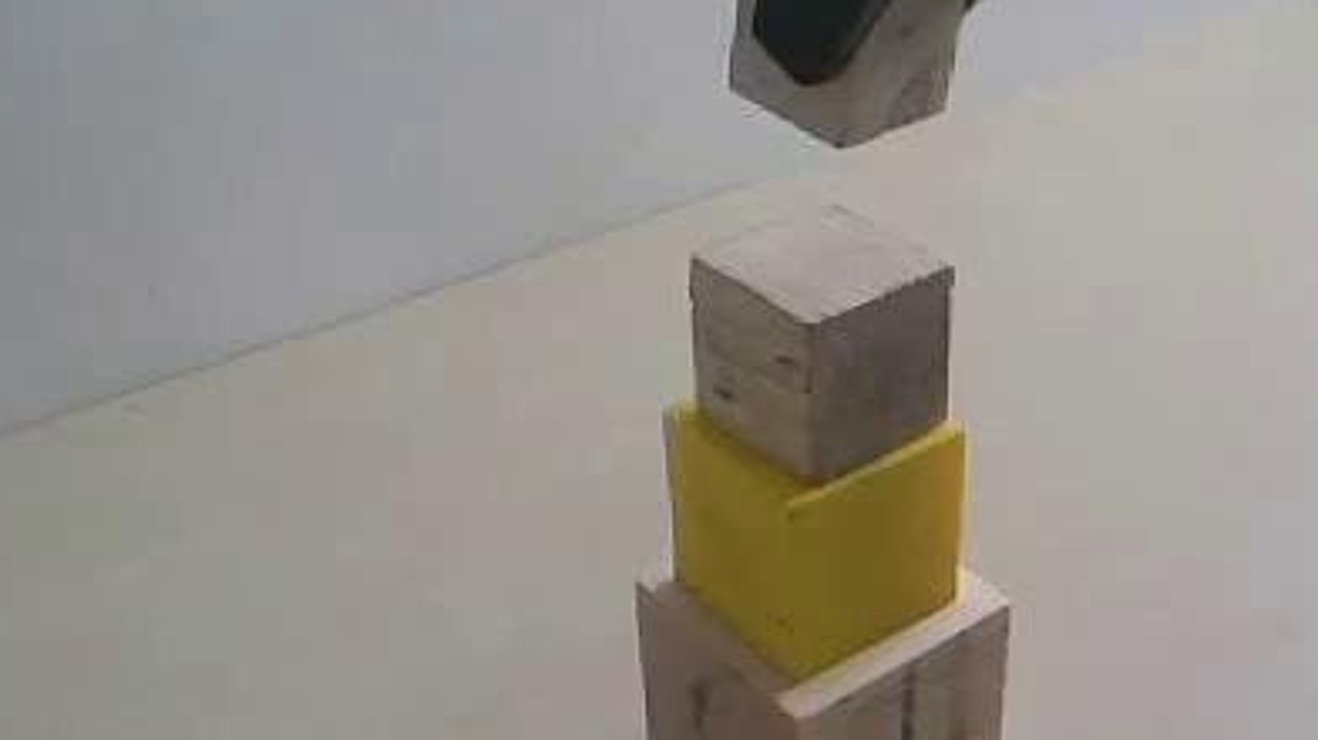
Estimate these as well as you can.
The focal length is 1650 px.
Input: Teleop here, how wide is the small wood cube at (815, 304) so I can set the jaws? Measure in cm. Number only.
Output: 6.7
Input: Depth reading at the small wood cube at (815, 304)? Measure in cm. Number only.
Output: 40.6
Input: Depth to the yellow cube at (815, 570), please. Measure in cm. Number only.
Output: 43.3
